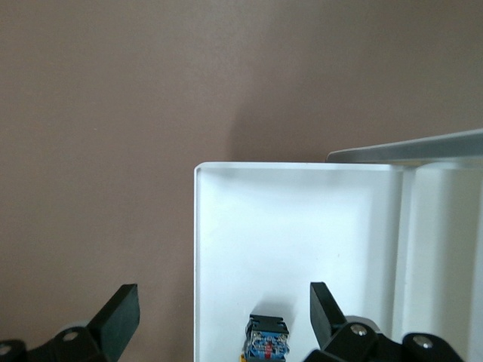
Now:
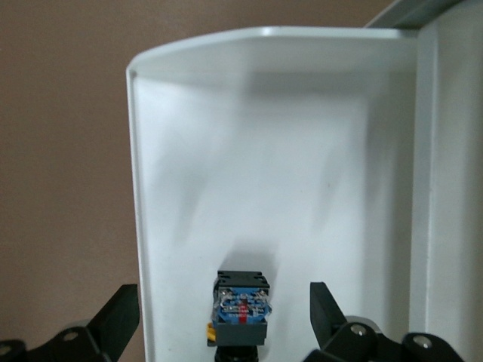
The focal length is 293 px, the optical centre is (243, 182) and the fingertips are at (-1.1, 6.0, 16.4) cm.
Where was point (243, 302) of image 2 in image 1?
[268, 343]
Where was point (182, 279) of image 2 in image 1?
[223, 319]
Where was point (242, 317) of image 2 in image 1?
[267, 354]
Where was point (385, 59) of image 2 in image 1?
[380, 181]
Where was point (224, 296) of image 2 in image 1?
[255, 337]
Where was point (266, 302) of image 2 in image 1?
[285, 344]
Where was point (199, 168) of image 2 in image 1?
[241, 239]
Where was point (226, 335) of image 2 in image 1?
out of view
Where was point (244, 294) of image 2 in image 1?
[270, 337]
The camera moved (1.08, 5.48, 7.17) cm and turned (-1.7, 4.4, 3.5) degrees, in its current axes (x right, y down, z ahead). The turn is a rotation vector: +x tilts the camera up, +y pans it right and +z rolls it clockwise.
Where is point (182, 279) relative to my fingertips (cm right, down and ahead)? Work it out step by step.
In image 1: (223, 319)
Lens distortion: small
Without the rotation = (223, 319) rotated by (1.7, -4.4, -3.5) degrees = (209, 311)
Parallax in y = 311 - 279 = 32 px
Pixels from centre = 311 - 182 = 129 px
Depth = (focal length * move down - pixels from centre * move ahead) / parallax = (293 * 5.48 - 129 * 7.17) / 32 = (1605.64 - 924.93) / 32 = 680.71 / 32 = 21.3 cm
Right of the camera = (x - centre x) * depth / focal length = (182 - 243) * 21.3 / 293 = -4.4 cm
Down from the camera = (y - centre y) * depth / focal length = (279 - 182) * 21.3 / 293 = 7.1 cm
From the fingertips = (right, down, depth) - fingertips = (-4.4, 7.1, 21.3) - (-1.1, 6.0, 16.4) = (-3.3, 1.1, 4.9) cm
If I closed now, would that point be between the fingertips? no
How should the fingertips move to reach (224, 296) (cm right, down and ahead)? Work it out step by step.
In image 1: (255, 337)
Lens distortion: small
Without the rotation = (255, 337) rotated by (1.7, -4.4, -3.5) degrees = (242, 326)
Parallax in y = 326 - 296 = 30 px
Pixels from centre = 326 - 182 = 144 px
Depth = (focal length * move down - pixels from centre * move ahead) / parallax = (293 * 5.48 - 144 * 7.17) / 30 = (1605.64 - 1032.48) / 30 = 573.16 / 30 = 19.1 cm
Right of the camera = (x - centre x) * depth / focal length = (224 - 243) * 19.1 / 293 = -1.2 cm
Down from the camera = (y - centre y) * depth / focal length = (296 - 182) * 19.1 / 293 = 7.4 cm
From the fingertips = (right, down, depth) - fingertips = (-1.2, 7.4, 19.1) - (-1.1, 6.0, 16.4) = (-0.1, 1.4, 2.7) cm
If I closed now, would that point be between the fingertips? no
